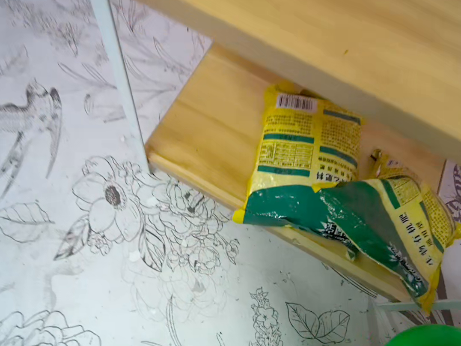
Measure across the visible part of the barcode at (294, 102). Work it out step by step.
Actual size ≈ 3.9 cm
Endpoints: (277, 100), (317, 105)
Size in pixels = √((317 − 277)² + (105 − 100)²) = 40 px
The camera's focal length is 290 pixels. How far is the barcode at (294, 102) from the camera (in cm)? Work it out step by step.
Depth = focal length × actual size ÷ size in pixels = 290 × 3.9 ÷ 40 = 28.3 cm
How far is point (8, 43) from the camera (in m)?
0.362
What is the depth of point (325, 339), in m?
0.288
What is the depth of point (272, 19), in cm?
13.0
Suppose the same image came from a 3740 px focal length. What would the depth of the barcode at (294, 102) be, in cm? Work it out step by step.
Depth = focal length × actual size ÷ size in pixels = 3740 × 3.9 ÷ 40 = 364.6 cm
